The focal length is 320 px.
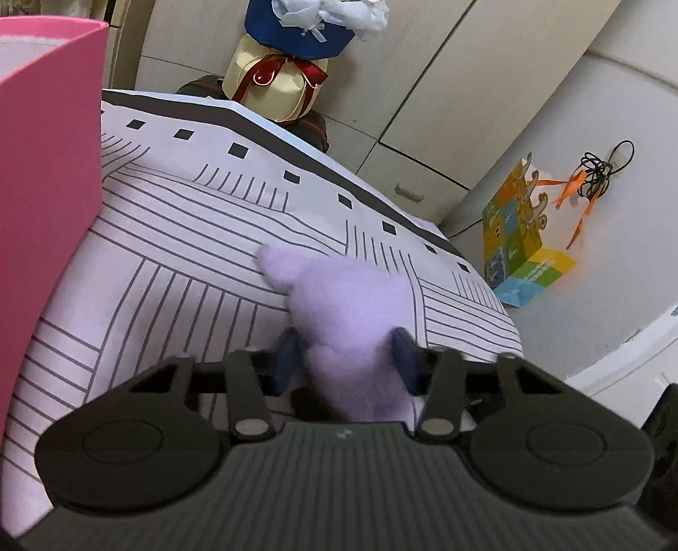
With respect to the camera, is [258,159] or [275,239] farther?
[258,159]

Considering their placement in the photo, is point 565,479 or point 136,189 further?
point 136,189

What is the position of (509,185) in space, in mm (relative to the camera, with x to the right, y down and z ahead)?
(371, -168, 616)

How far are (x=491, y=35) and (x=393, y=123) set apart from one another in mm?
365

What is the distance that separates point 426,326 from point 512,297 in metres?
0.464

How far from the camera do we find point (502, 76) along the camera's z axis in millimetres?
640

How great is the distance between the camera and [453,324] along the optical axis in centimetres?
24.9

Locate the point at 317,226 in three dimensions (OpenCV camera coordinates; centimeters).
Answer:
(-1.9, -2.7, 23.9)

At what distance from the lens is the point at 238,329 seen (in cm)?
15.6

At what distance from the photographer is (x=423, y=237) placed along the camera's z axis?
335 millimetres

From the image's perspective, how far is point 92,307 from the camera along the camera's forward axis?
12.0cm

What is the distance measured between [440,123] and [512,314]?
1.704 feet

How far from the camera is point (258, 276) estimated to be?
18.4cm

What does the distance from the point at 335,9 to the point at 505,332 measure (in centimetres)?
48.4

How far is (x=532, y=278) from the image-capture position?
53.0 cm

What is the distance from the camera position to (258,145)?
0.270m
